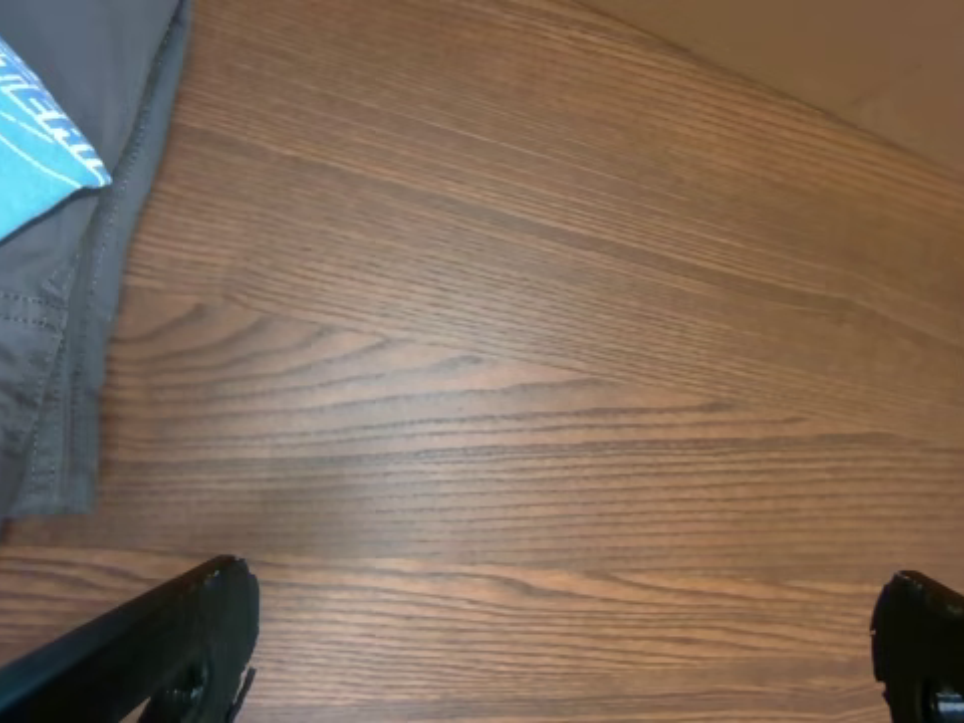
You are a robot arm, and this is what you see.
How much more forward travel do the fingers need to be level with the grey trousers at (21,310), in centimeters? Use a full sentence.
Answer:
To be level with the grey trousers at (21,310), the gripper must still advance 14.6 cm.
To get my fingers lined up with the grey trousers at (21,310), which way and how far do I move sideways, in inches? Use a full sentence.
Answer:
With respect to the gripper tips, the lateral displacement of the grey trousers at (21,310) is 7.8 in to the left.
